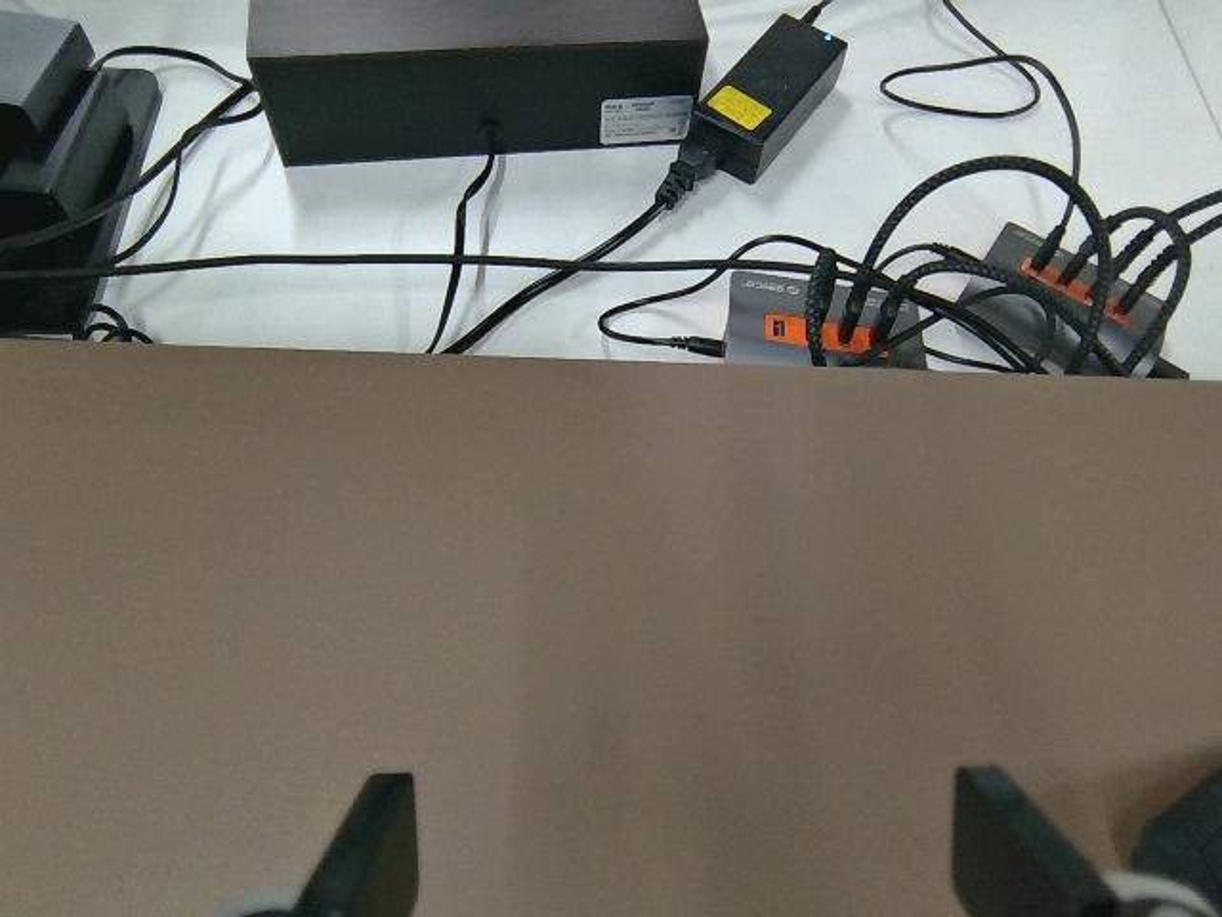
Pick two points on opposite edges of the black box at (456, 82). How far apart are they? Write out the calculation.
Physical size ≈ 22.2 cm
Endpoints: (256, 82), (699, 82)
Size in the image = 699 - 256 = 443 px
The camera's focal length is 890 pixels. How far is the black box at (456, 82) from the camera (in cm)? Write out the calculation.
Depth = focal length · physical size / size in the image = 890 · 22.2 / 443 = 44.6 cm
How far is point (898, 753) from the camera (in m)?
0.284
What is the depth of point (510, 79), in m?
0.448
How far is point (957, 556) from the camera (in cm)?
32.1
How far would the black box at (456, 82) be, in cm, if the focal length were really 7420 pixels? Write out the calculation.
Depth = focal length · physical size / size in the image = 7420 · 22.2 / 443 = 371.8 cm
